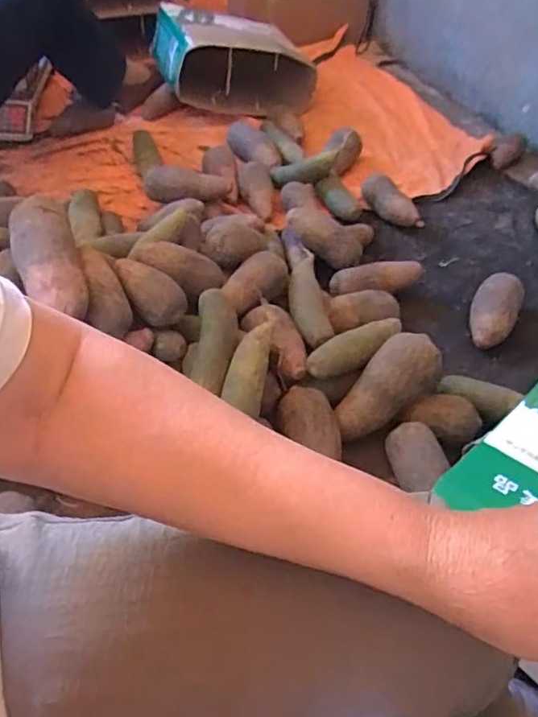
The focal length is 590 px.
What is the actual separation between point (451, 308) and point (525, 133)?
0.567 metres

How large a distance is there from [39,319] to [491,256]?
1.014 metres

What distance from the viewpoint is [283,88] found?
55.01 inches

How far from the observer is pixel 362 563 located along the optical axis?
262mm

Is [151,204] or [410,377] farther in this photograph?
[151,204]

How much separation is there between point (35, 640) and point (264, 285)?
0.656m

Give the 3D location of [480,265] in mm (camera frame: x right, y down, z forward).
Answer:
(405, -179, 1130)

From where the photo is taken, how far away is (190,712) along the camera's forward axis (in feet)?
1.048

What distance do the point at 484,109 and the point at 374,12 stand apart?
1.493 ft

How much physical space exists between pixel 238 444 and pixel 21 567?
0.172 m

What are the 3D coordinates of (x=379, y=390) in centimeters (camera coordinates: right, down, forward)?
(15.5, 4.4, 83.2)

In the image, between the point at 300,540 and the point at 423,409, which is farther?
the point at 423,409

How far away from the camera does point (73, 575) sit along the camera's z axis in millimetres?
342

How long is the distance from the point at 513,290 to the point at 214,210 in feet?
1.799

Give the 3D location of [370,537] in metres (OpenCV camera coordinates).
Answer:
(0.043, 0.076, 0.257)

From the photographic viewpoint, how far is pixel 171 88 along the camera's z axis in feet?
4.333

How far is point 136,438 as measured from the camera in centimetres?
28.1

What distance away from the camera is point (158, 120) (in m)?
1.388

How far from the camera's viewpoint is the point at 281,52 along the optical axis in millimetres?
1278

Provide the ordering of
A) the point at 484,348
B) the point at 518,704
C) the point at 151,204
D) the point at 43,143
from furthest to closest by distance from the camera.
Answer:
1. the point at 43,143
2. the point at 151,204
3. the point at 484,348
4. the point at 518,704

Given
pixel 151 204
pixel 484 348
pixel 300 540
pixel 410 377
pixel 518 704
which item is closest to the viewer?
pixel 300 540

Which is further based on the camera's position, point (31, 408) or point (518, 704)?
point (518, 704)

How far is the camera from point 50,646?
1.063 ft
